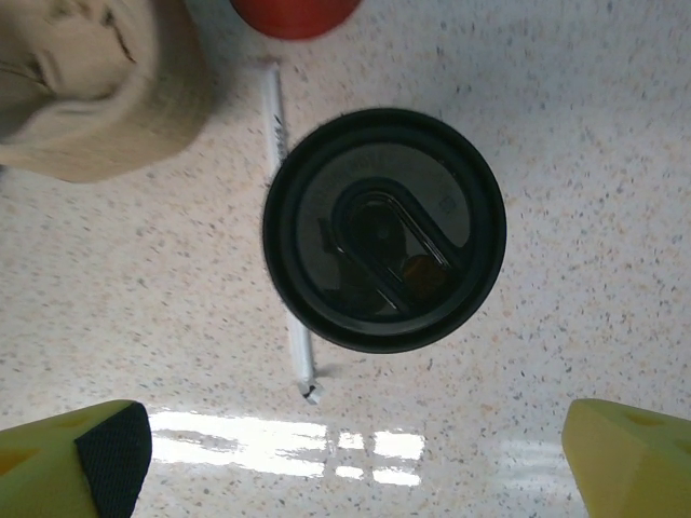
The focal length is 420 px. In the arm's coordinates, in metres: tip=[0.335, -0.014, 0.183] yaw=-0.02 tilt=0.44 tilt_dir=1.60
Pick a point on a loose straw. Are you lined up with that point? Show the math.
Loose straw: pixel (301, 350)
Where the gripper would land: (355, 354)
Offset right in the image ≈ -0.035 m
Offset up in the image ≈ -0.024 m
Image right, in the arm's axes = (cos(yaw), sin(yaw)) = (cos(-0.02), sin(-0.02)) = (1.000, -0.020)
Image up, in the arm's axes = (-sin(yaw), cos(yaw)) = (0.020, 1.000)
Move = offset right · image right + offset up · image up = -0.035 · (1.000, -0.020) + (-0.024) · (0.020, 1.000) = (-0.035, -0.023) m
Target = tip + move = (0.335, -0.014) + (-0.035, -0.023) = (0.300, -0.037) m
Length of the move = √((-0.035)² + (-0.023)²) = 0.042 m
Lined up (within 0.02 m)? 0.042 ≥ 0.02, so no
